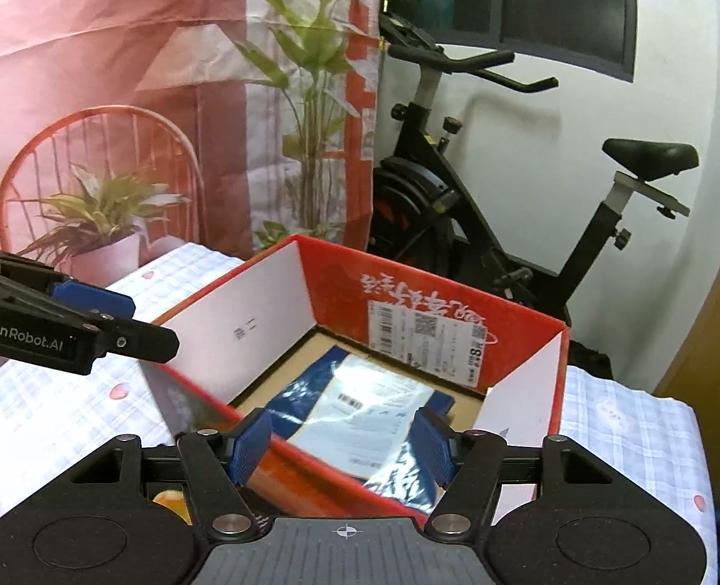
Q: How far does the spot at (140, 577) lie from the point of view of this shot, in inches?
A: About 1.3in.
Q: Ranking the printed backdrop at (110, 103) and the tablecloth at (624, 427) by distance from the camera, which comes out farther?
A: The printed backdrop is farther.
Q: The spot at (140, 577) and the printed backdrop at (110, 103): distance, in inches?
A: Best guess: 26.6in.
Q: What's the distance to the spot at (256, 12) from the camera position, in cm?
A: 56.9cm or so.
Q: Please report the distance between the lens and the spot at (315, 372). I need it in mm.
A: 346mm or so.
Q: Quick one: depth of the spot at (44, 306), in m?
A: It's 0.115m away.
